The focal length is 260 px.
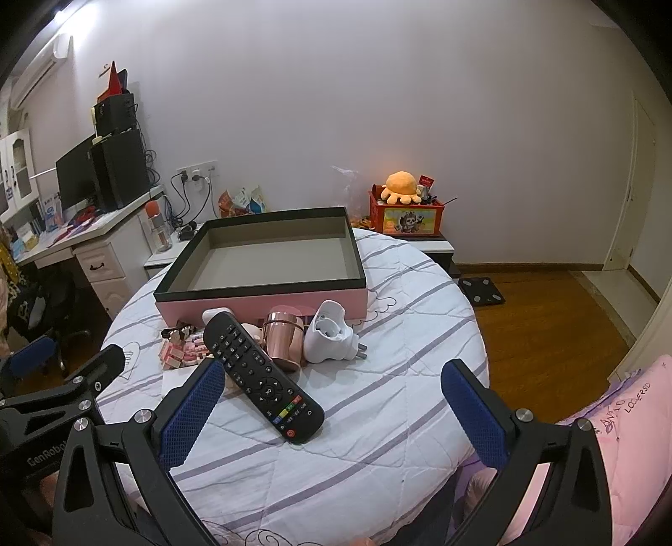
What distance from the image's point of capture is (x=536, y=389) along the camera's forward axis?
2.947 feet

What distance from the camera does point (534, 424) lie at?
56 millimetres

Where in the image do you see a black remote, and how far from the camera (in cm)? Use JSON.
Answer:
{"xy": [261, 370], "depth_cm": 22.3}

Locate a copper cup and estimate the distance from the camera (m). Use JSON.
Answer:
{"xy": [284, 340], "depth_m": 0.255}

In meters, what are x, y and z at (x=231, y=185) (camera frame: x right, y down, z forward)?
(-0.519, -0.531, 1.210)

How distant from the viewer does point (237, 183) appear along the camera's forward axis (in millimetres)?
1207

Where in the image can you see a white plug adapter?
(330, 336)

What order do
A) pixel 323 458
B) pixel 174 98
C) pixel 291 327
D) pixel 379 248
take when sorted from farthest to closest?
pixel 174 98 → pixel 379 248 → pixel 291 327 → pixel 323 458

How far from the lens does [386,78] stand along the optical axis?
90.4 cm

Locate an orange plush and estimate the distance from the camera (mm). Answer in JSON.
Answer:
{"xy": [402, 187], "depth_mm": 1069}

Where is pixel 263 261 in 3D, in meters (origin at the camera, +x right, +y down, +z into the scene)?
(-0.117, -0.045, 0.436)

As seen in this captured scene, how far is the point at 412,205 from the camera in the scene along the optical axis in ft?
3.53

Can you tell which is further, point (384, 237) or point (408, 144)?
point (408, 144)

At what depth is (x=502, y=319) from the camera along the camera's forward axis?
49.96 inches

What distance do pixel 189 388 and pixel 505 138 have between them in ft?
5.48

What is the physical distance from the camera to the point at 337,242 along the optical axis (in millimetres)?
477

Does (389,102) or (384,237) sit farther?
(389,102)

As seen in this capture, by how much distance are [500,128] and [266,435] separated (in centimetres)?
163.7

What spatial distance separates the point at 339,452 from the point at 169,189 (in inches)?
59.32

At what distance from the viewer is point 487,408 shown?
0.229ft

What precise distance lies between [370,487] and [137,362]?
311 mm
